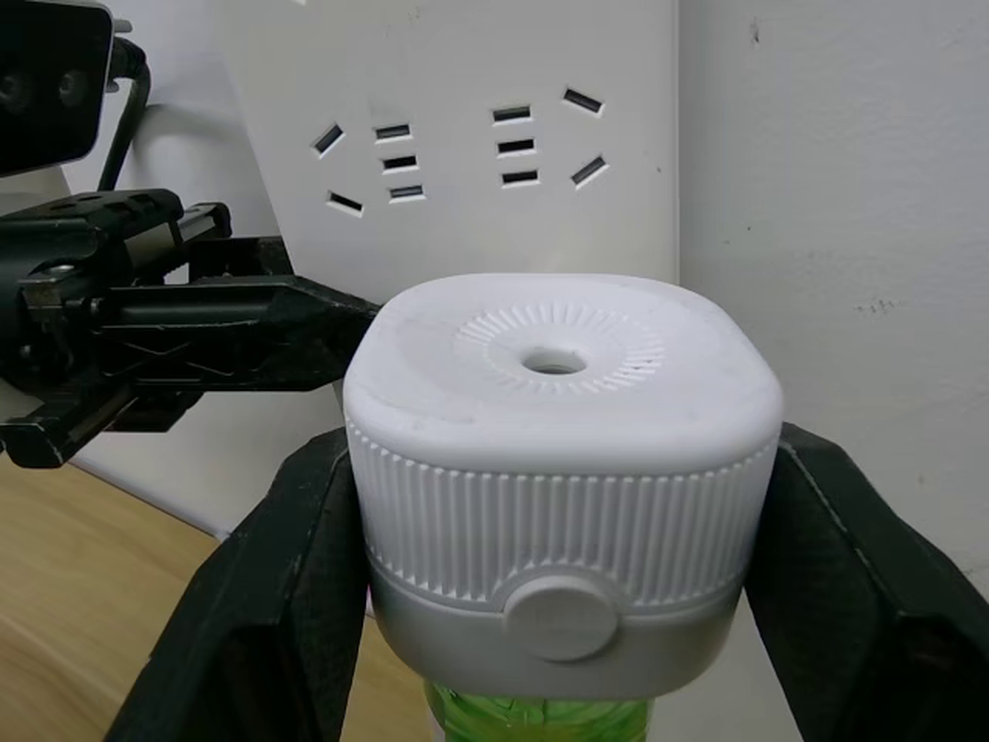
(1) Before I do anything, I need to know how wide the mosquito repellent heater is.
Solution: 5.0 cm
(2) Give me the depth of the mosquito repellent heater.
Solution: 6.4 cm
